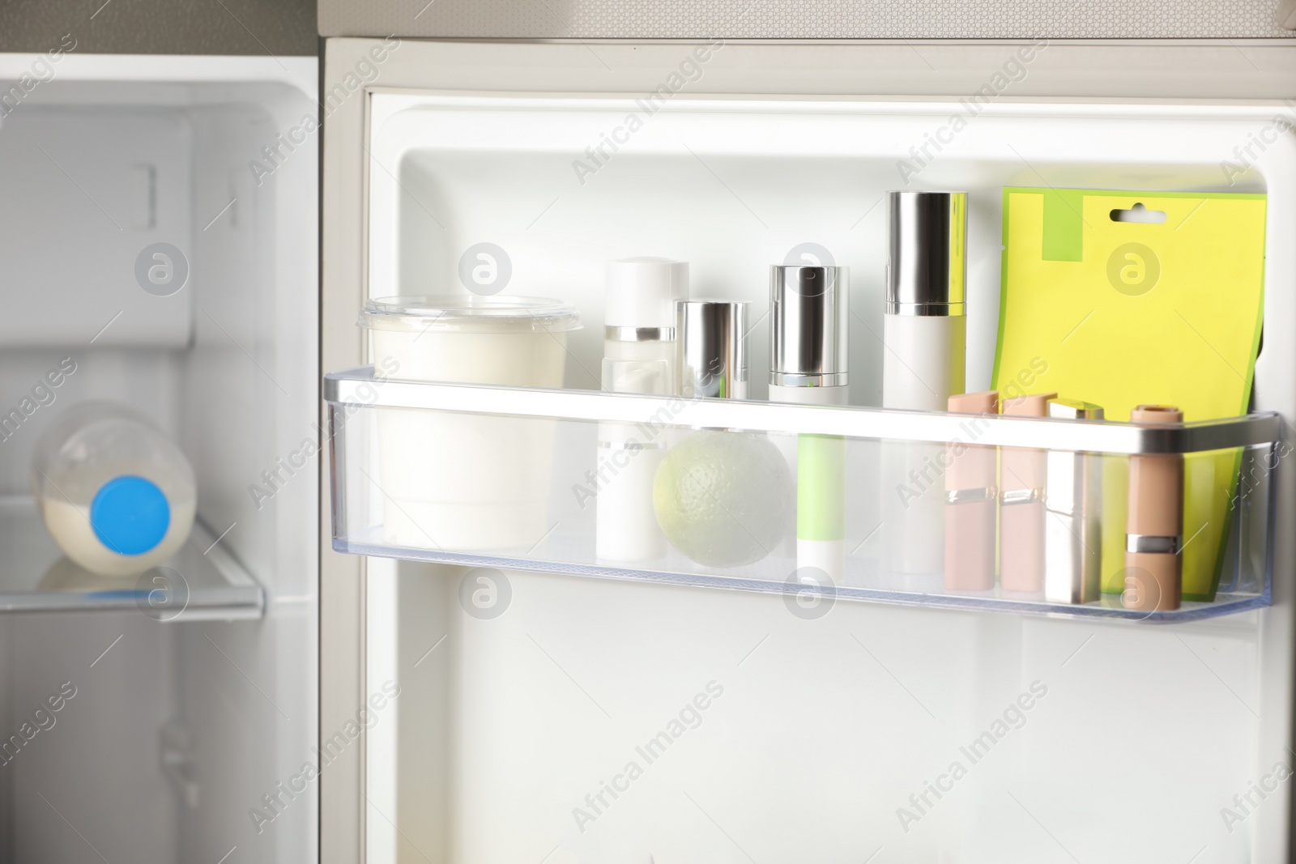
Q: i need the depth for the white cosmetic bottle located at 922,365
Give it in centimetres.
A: 61.0 centimetres
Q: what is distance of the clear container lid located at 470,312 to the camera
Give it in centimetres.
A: 63.1 centimetres
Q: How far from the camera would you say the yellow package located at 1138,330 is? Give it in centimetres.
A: 61.2 centimetres
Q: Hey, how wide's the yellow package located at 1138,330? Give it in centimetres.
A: 10.8 centimetres
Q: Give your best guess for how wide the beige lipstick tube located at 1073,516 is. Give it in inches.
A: 0.8 inches
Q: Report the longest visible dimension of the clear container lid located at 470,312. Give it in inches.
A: 3.5 inches
